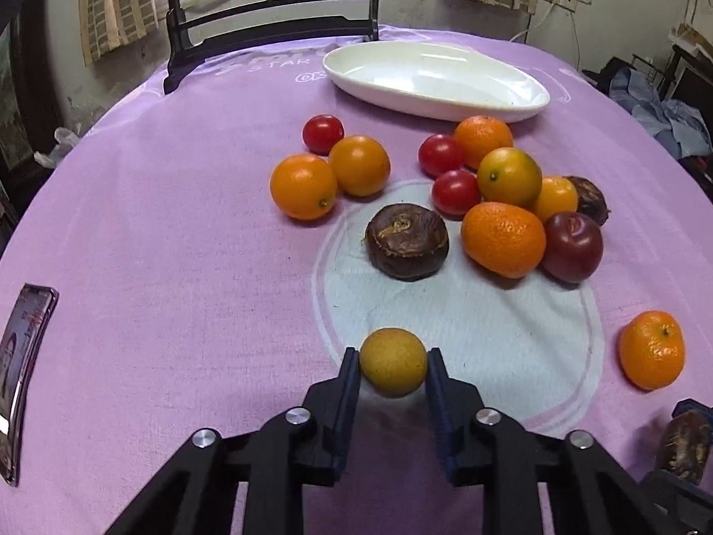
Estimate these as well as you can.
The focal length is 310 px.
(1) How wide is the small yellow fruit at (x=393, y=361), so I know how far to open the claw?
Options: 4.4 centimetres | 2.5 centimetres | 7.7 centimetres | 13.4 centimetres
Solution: 2.5 centimetres
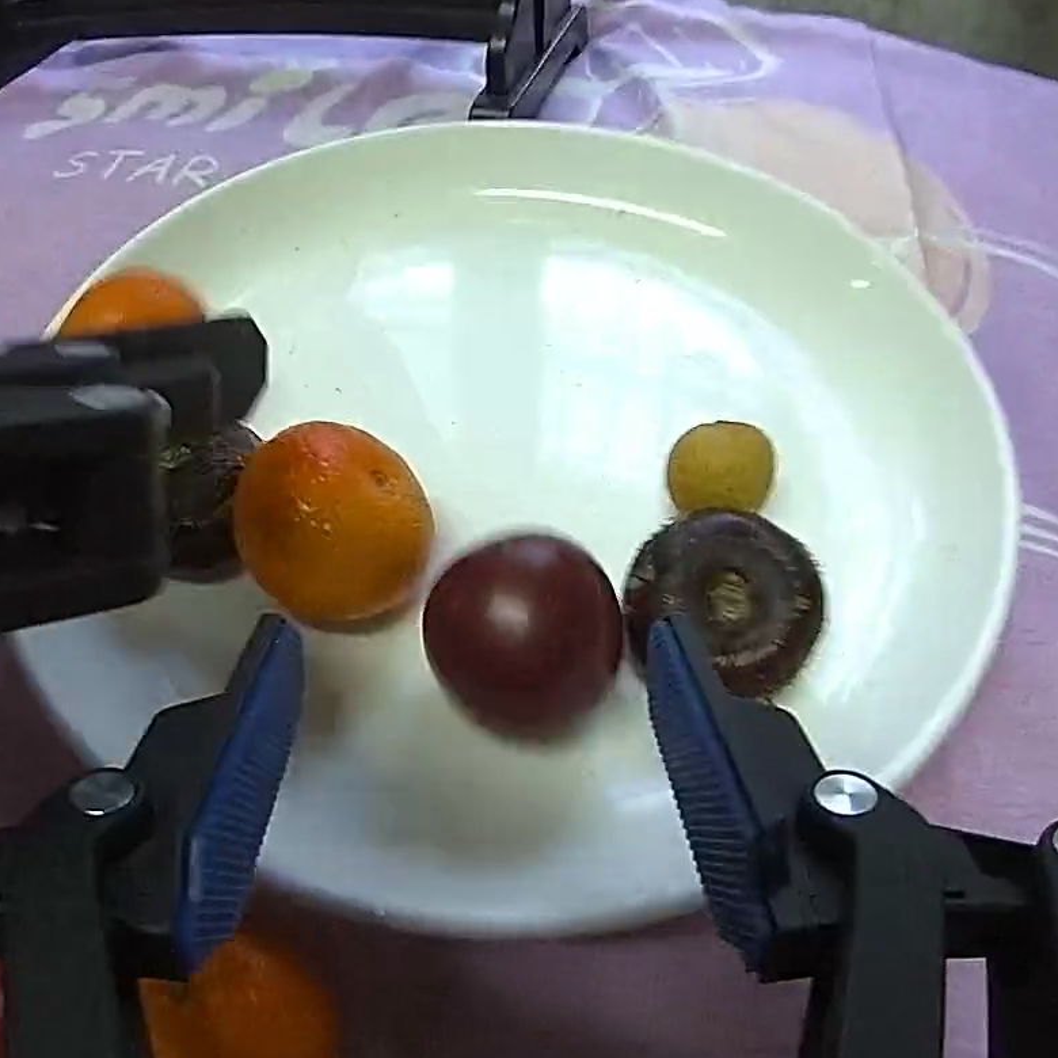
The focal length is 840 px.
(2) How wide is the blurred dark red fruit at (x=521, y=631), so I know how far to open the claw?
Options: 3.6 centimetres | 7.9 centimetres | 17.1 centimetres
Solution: 3.6 centimetres
